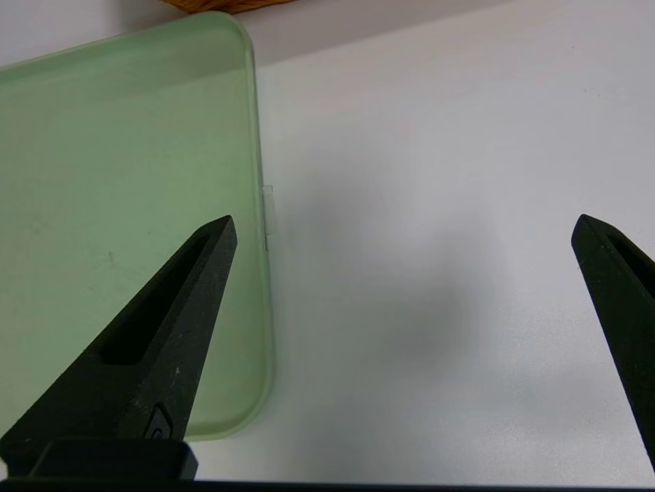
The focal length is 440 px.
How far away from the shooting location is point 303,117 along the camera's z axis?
282 millimetres

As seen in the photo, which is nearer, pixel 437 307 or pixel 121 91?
pixel 437 307

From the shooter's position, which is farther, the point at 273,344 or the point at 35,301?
the point at 35,301

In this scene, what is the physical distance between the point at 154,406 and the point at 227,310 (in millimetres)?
191

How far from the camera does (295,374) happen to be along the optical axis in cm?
24.5

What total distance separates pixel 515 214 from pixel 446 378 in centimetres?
9.5

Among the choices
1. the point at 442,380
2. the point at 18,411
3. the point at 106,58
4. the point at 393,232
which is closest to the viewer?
the point at 442,380

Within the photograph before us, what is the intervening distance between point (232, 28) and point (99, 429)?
0.987 feet

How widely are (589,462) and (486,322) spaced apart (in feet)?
0.26

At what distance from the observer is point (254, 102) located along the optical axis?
0.29 meters

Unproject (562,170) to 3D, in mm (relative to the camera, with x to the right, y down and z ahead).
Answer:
(128, -41, 230)

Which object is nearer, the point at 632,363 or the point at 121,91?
the point at 632,363

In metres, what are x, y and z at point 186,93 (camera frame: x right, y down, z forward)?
(-0.095, -0.104, 0.310)

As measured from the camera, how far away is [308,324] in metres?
0.25

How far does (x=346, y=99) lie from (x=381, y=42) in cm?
4.4

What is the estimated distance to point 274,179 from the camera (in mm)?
277

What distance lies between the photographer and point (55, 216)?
1.034 feet

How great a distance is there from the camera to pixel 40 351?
0.960 feet

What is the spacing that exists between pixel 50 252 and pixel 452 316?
0.26m

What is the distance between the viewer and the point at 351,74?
0.28 metres

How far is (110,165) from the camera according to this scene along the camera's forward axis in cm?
31.3

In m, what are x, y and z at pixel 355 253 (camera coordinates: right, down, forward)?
(0.017, 0.004, 0.251)

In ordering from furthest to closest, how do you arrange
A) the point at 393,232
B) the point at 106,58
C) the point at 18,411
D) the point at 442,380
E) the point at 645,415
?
the point at 106,58, the point at 18,411, the point at 393,232, the point at 442,380, the point at 645,415
